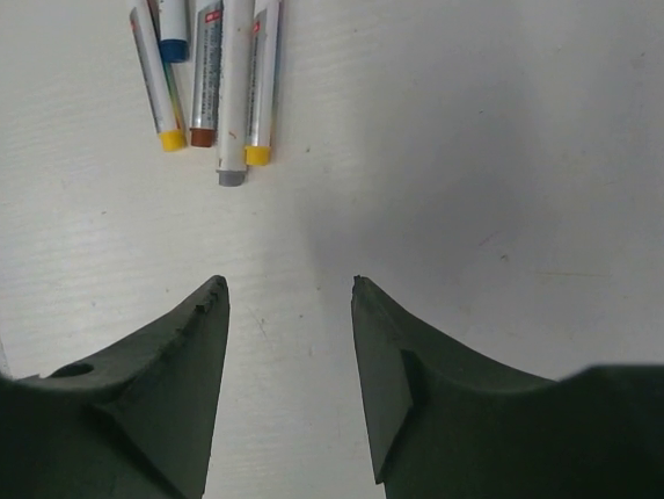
Which direction and how far sideways to align the fingertips with the yellow cap at <258, 154>? (Unit: cm)
=> 1.3 centimeters to the left
If the end effector travels 4 centimeters straight along where it's pointed, does it stop short of the pen at <235, 29>?
A: Yes B: No
=> A
side-to-side offset of the pen at <235, 29> from fingertips
A: 2.2 centimeters to the right B: 2.2 centimeters to the left
=> B
How deep is the yellow cap at <258, 154> relative to the fingertips, in the gripper's pointing direction?
A: 10.7 centimeters B: 5.9 centimeters
=> B
